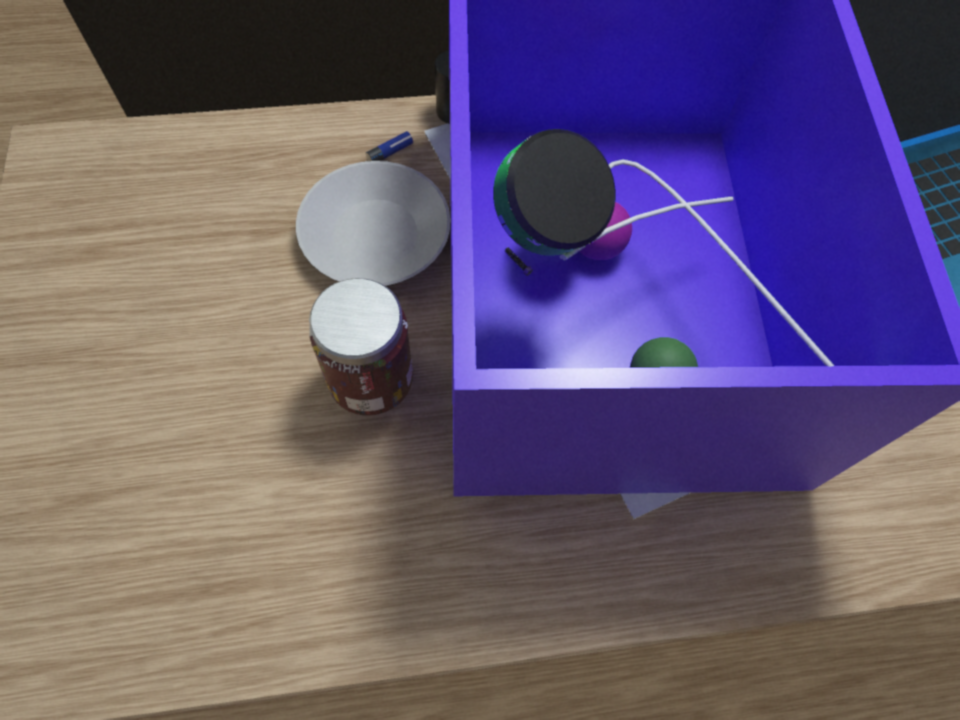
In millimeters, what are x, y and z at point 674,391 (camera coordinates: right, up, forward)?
(109, -18, 406)

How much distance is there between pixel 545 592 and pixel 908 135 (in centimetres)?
60.1

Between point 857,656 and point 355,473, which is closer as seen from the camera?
point 355,473

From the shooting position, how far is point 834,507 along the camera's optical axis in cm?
60.3

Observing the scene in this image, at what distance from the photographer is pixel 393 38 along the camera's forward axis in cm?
104.7

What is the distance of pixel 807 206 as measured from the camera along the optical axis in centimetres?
58.6

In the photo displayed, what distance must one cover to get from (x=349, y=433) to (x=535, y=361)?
0.174m

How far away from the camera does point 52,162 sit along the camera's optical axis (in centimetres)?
73.1

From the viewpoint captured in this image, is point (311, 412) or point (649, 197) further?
point (649, 197)

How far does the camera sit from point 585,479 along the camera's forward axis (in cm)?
55.9

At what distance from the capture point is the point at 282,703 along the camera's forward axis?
133.9 cm

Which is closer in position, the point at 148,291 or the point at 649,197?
the point at 148,291

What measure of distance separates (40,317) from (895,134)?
70.7 cm

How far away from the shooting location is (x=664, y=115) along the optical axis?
745mm

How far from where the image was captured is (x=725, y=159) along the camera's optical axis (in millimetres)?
756

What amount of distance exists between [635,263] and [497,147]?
0.192 m

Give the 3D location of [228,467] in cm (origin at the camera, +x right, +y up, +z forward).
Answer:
(-20.8, -8.9, 60.0)
